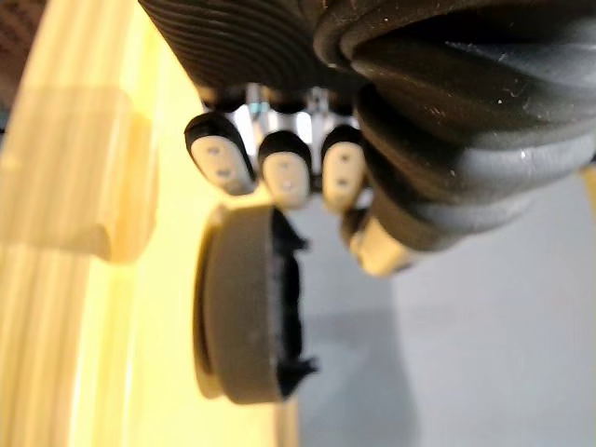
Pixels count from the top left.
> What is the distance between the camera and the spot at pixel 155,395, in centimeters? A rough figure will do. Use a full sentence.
The spot at pixel 155,395 has a depth from the camera of 12 centimeters.
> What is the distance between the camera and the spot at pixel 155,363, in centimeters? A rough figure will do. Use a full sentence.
The spot at pixel 155,363 has a depth from the camera of 12 centimeters.
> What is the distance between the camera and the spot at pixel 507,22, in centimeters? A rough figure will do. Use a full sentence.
The spot at pixel 507,22 has a depth from the camera of 4 centimeters.
